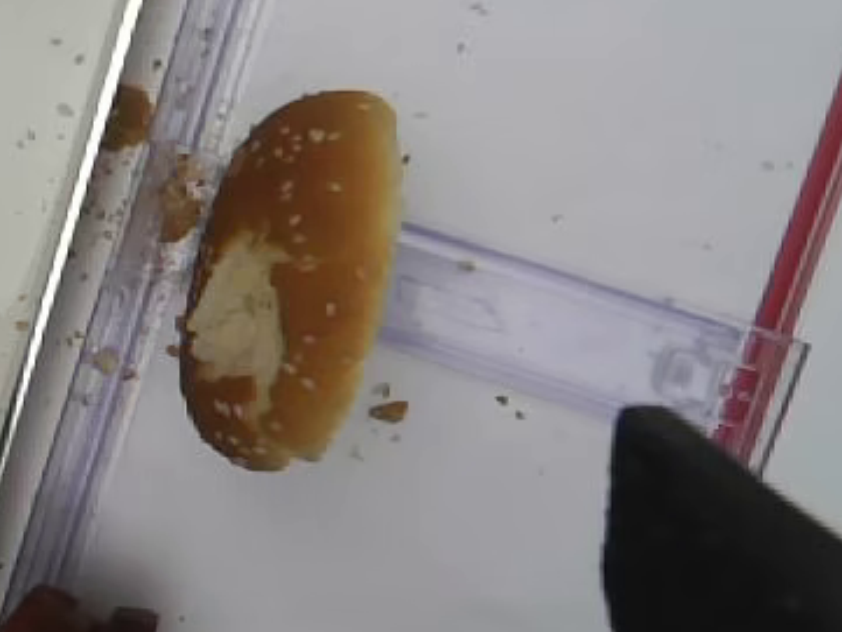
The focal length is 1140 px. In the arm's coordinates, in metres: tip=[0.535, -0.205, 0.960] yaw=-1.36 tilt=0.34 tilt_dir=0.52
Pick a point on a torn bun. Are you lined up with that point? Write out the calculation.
Torn bun: pixel (283, 276)
Spot straight below the gripper: (347, 313)
Gap right in the picture ≈ -0.014 m
Gap up in the picture ≈ 0.007 m
Picture right, in the arm's axes = (cos(yaw), sin(yaw)) = (cos(-1.36), sin(-1.36)) = (0.209, -0.978)
Picture up, in the arm's axes = (-sin(yaw), cos(yaw)) = (0.978, 0.209)
Move = gap right × picture right + gap up × picture up = -0.014 × (0.209, -0.978) + 0.007 × (0.978, 0.209) = (0.004, 0.015) m
New position = tip + move = (0.535, -0.205) + (0.004, 0.015) = (0.539, -0.190) m
Length of the move = √(0.004² + 0.015²) = 0.016 m
Lined up (within 0.02 m)? 0.016 < 0.02, so yes
